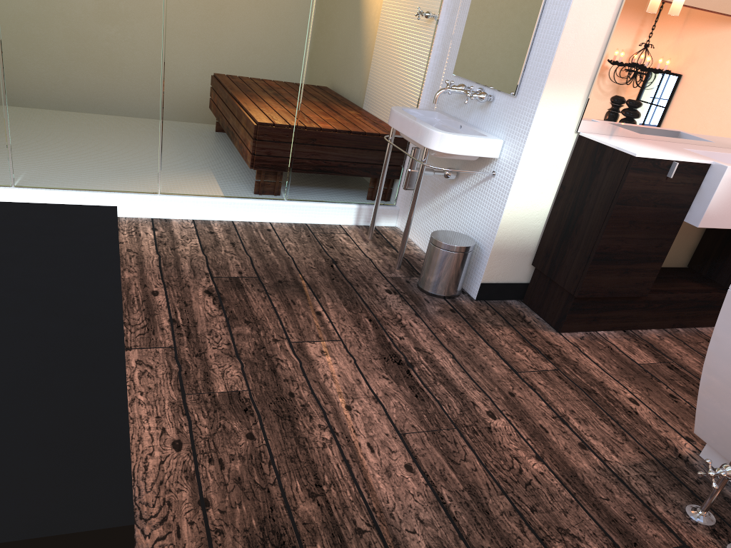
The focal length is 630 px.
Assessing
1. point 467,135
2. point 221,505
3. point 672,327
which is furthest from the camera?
point 672,327

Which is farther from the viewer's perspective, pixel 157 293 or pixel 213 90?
pixel 213 90

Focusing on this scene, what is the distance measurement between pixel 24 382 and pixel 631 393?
2330 millimetres

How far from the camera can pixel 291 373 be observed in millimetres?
2250

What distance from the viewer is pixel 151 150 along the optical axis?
10.6ft

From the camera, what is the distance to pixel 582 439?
7.16 ft

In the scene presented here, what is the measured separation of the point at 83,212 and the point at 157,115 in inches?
84.5

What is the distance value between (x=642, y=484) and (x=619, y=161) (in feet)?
4.17

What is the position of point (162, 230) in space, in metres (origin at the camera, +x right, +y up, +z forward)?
(-1.04, 0.36, 3.25)

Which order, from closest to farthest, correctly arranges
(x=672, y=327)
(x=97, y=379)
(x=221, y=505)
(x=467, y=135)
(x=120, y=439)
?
(x=120, y=439)
(x=97, y=379)
(x=221, y=505)
(x=467, y=135)
(x=672, y=327)

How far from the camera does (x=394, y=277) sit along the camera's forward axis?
3179 millimetres

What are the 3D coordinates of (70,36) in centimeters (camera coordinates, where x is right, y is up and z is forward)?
(-134, 119, 286)

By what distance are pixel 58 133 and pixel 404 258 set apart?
6.00ft

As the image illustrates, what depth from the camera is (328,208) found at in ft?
12.1

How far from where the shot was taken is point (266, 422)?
198 cm

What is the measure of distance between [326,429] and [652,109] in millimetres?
2066

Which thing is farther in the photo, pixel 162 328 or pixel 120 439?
pixel 162 328

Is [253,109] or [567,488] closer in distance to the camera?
[567,488]

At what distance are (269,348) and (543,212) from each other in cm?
145

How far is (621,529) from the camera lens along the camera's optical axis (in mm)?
1823

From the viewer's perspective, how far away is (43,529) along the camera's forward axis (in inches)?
21.6

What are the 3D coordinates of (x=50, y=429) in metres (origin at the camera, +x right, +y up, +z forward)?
(-0.33, -0.14, 0.66)

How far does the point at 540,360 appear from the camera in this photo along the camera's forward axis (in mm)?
2642
